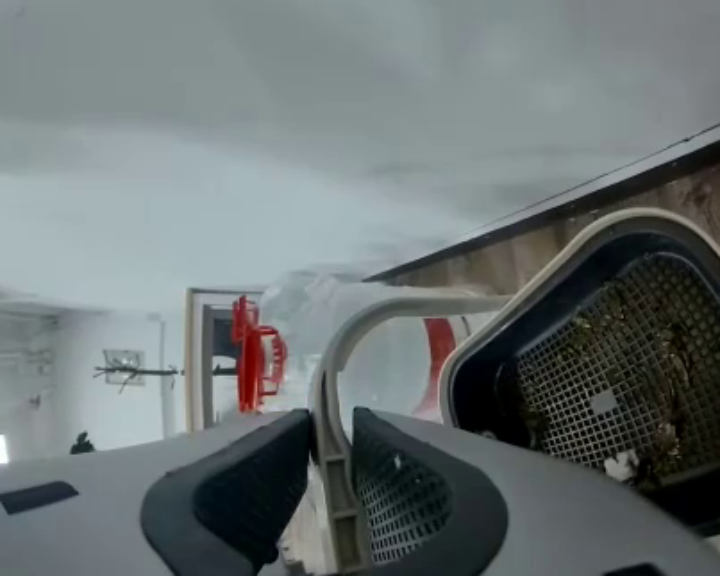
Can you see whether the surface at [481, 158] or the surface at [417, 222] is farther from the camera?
the surface at [417, 222]
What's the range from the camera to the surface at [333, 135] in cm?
24.3 centimetres
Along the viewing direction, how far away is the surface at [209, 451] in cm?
6.7 centimetres
